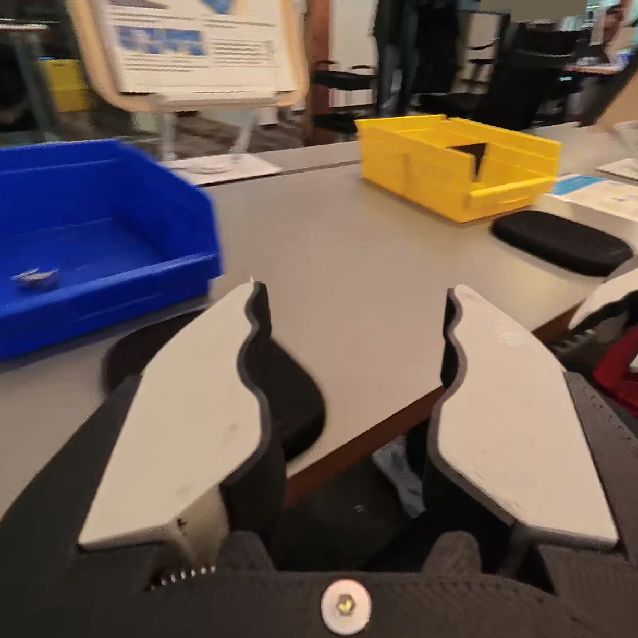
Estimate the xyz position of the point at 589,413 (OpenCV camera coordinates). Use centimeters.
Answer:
(5.2, 1.8, 7.6)

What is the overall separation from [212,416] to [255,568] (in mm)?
31

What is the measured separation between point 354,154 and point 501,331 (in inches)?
37.06

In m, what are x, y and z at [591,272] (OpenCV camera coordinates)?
(0.341, -0.060, 0.489)

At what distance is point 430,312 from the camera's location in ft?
1.402

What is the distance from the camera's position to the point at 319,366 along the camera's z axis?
359 millimetres

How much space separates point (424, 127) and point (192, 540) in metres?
0.904

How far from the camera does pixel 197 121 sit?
4901 millimetres

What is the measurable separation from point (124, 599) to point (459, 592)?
4.3cm

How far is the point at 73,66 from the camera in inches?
178.62

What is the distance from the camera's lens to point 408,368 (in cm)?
35.7

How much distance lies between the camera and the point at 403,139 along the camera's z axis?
666mm

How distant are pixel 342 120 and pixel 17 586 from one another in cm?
316.1

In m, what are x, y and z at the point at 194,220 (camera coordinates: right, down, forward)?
(-0.123, -0.103, 0.443)

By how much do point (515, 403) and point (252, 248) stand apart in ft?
1.634

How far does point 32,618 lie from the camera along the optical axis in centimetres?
5.7

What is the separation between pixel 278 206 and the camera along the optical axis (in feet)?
2.210

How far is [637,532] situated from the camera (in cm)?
5.7
